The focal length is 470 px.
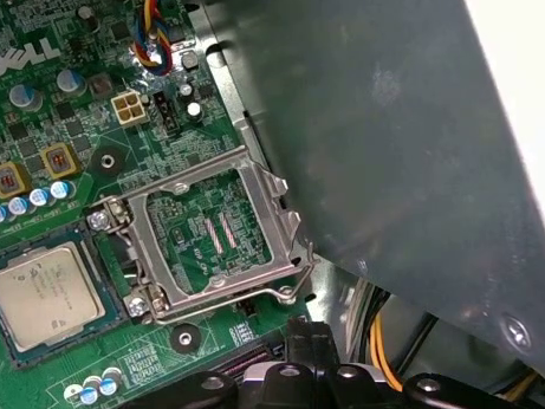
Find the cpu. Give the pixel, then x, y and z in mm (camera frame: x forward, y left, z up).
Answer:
(36, 296), at (169, 84, -32)

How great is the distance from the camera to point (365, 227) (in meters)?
0.113

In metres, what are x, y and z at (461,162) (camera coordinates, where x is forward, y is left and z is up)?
(0.064, -0.026, 0.006)

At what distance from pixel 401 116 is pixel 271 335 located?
0.449 ft

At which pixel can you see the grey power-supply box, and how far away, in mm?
(443, 77), 60 mm

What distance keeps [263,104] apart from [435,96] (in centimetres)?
10.6

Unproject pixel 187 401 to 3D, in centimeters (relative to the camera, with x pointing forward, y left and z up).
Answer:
(10.1, 1.8, -4.2)

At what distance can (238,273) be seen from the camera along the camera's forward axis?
0.186 meters

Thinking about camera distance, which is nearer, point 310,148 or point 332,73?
point 332,73

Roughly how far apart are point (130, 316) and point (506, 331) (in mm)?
145

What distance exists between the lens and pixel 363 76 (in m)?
0.082

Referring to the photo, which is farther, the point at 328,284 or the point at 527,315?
the point at 328,284

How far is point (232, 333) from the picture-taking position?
0.190 metres

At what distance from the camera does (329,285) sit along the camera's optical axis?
0.678 feet

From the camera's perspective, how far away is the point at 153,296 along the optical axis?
18.2 cm

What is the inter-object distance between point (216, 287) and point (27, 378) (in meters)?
0.078

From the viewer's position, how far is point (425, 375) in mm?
112

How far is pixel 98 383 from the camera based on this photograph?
0.592 ft

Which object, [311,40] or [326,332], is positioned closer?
[311,40]
